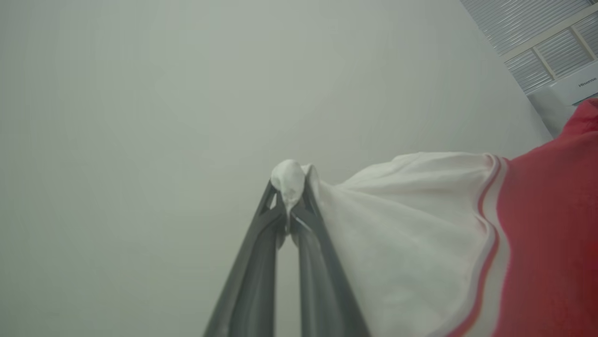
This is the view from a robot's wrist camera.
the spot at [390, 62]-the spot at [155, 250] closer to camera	The spot at [155, 250].
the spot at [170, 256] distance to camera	50.6 cm.
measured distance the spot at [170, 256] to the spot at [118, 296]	12.8 cm.
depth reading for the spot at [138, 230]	50.8 cm.
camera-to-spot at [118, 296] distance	46.7 cm.
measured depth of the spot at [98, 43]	55.6 cm.
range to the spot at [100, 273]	47.3 cm.
